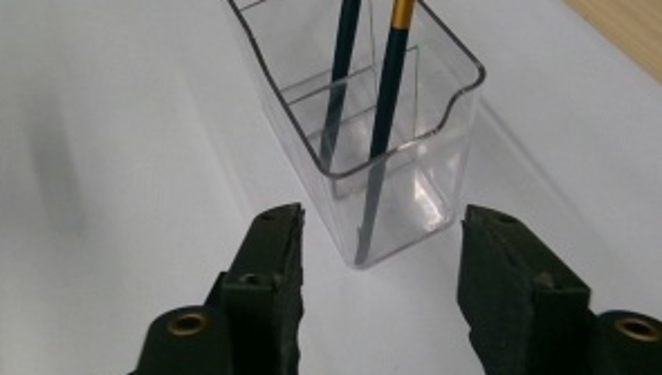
Quick one: depth of the point at x=41, y=144?
a) 308 millimeters b) 657 millimeters
a
What's the distance to the point at x=299, y=171 from the camera position?
a) 254 millimeters b) 386 millimeters c) 587 millimeters d) 167 millimeters
a
Where along the depth axis is the point at x=209, y=234, counting from the camera?
a) 157 millimeters b) 259 millimeters
b
How much further from the camera does the point at x=167, y=174 appear to be than the point at x=436, y=200?
a) 38 millimeters b) 121 millimeters c) 216 millimeters d) 68 millimeters
d
Estimate the camera's range to the point at x=93, y=355.
a) 88 millimeters b) 382 millimeters c) 234 millimeters d) 143 millimeters
c
camera to the point at x=481, y=99 distance pls
a) 282 millimeters b) 77 millimeters c) 148 millimeters d) 539 millimeters
a
Estimate the distance that separates the point at x=209, y=234 and the point at x=41, y=144.
a) 138 millimeters b) 277 millimeters
a
